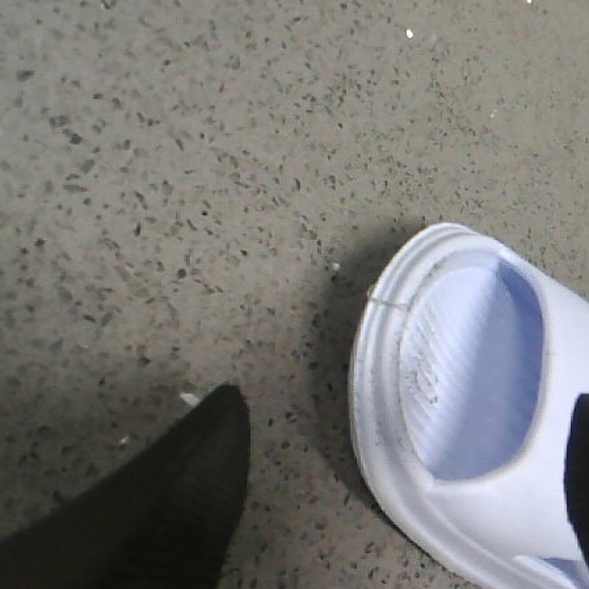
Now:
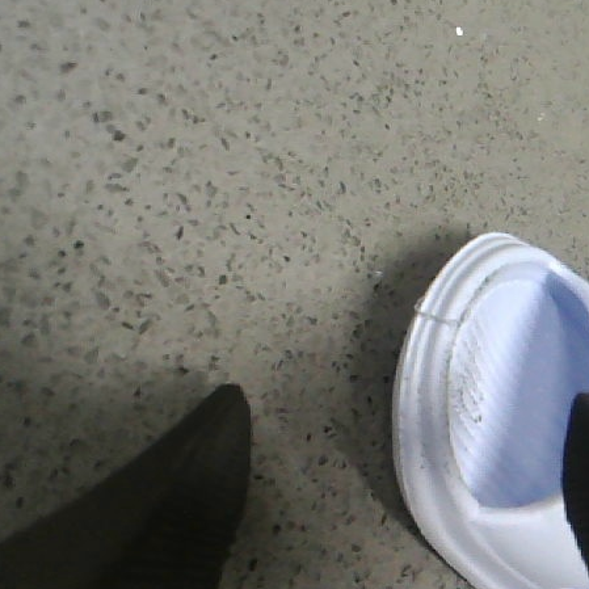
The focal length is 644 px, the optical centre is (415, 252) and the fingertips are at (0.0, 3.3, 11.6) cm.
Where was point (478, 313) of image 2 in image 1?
[430, 299]
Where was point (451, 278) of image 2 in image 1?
[402, 266]
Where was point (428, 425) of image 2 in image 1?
[381, 404]
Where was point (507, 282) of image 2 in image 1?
[458, 269]
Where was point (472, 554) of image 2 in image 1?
[428, 524]
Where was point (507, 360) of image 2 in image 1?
[461, 344]
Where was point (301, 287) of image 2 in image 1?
[259, 280]
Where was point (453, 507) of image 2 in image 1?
[408, 480]
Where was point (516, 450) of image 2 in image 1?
[472, 429]
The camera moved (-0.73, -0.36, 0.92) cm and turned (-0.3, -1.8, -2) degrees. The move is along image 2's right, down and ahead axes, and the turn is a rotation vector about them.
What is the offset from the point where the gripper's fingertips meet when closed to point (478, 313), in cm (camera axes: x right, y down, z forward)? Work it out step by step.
Same point in image 1: (430, 299)
Lens distortion: small
With the camera's turn undone = (430, 299) rotated by (0.3, 1.8, 2) degrees = (449, 297)
Shift in x = 449 − 478 = -29 px
Pixels from centre = 449 − 415 = 34 px
Depth = (focal length × move right − pixels from centre × move ahead) ÷ shift = (644 × (-0.73) − 34 × 0.92) ÷ (-29) = (-470.12 − 31.28) ÷ (-29) = -501.4 ÷ (-29) = 17.3 cm
Right of the camera = (x − centre x) × depth ÷ focal length = (478 − 415) × 17.3 ÷ 644 = 1.7 cm
Down from the camera = (y − centre y) × depth ÷ focal length = (313 − 252) × 17.3 ÷ 644 = 1.6 cm
Offset = (right, down, depth) − fingertips = (1.7, 1.6, 17.3) − (0.0, 3.3, 11.6) = (1.7, -1.7, 5.7) cm
Between the fingers? no
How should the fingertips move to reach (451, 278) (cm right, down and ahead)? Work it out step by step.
Same point in image 1: (402, 266)
Lens distortion: small
With the camera's turn undone = (402, 266) rotated by (0.3, 1.8, 2) degrees = (422, 263)
Shift in x = 422 − 451 = -29 px
Pixels from centre = 422 − 415 = 7 px
Depth = (focal length × move right − pixels from centre × move ahead) ÷ shift = (644 × (-0.73) − 7 × 0.92) ÷ (-29) = (-470.12 − 6.44) ÷ (-29) = -476.56 ÷ (-29) = 16.4 cm
Right of the camera = (x − centre x) × depth ÷ focal length = (451 − 415) × 16.4 ÷ 644 = 0.9 cm
Down from the camera = (y − centre y) × depth ÷ focal length = (278 − 252) × 16.4 ÷ 644 = 0.7 cm
Offset = (right, down, depth) − fingertips = (0.9, 0.7, 16.4) − (0.0, 3.3, 11.6) = (0.9, -2.6, 4.8) cm
Between the fingers? no
